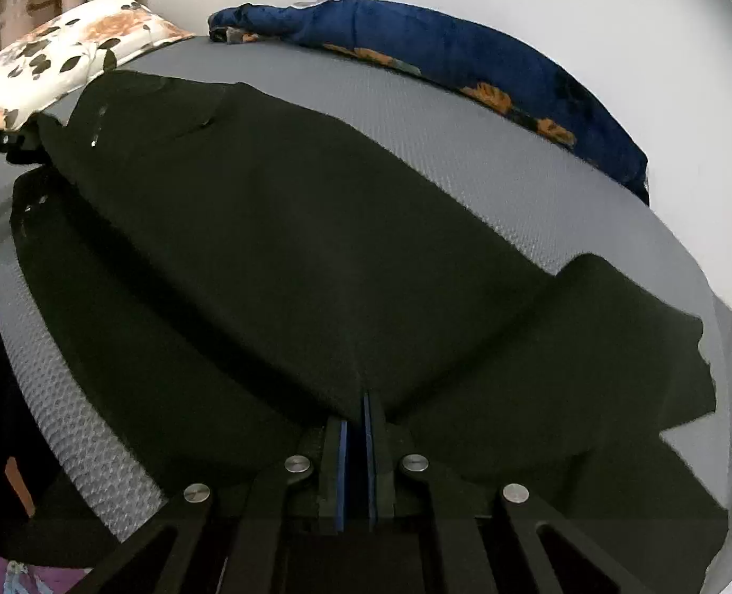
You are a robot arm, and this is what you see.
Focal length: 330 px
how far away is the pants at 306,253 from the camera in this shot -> 6.2 in.
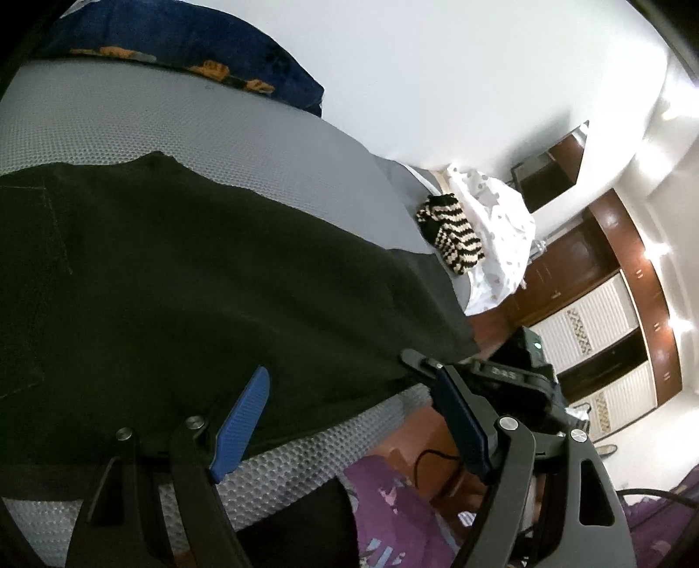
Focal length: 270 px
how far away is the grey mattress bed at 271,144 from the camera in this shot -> 12.8 in.
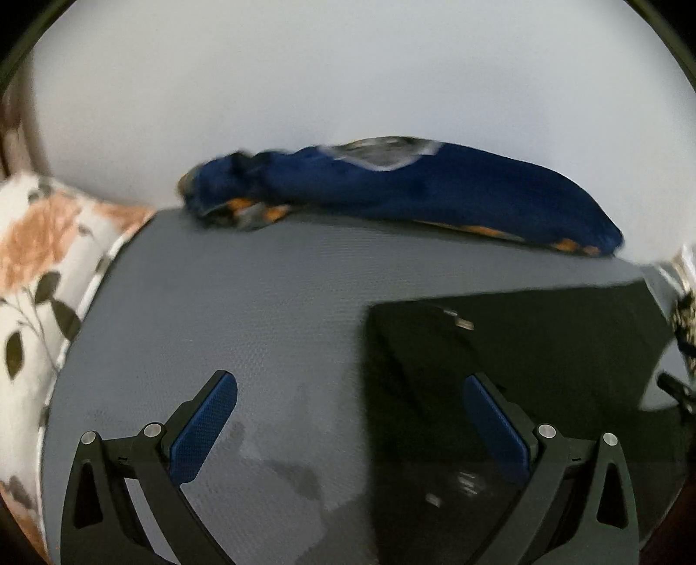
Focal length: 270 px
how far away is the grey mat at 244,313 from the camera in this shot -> 9.5 in.
